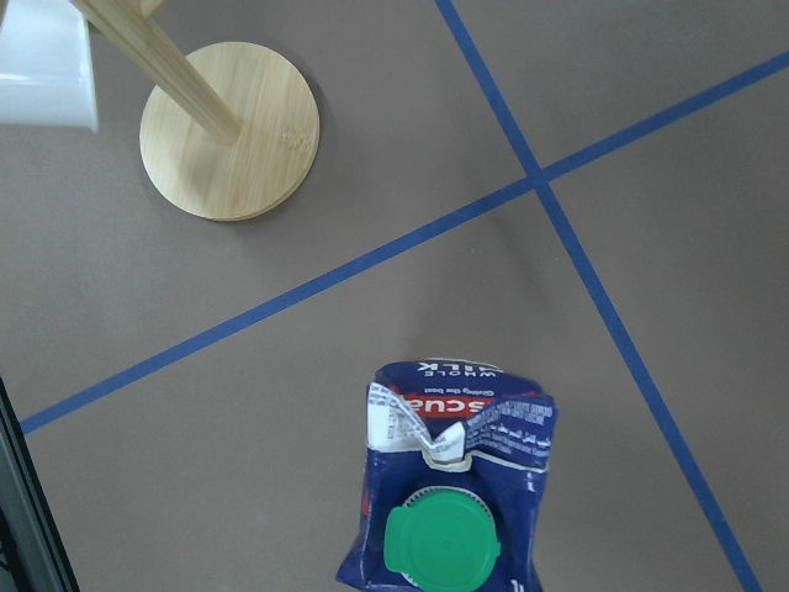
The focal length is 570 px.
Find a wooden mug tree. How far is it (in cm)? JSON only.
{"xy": [228, 128], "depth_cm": 38.7}
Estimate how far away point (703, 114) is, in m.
0.382
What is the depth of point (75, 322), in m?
0.415
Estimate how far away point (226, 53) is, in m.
0.411
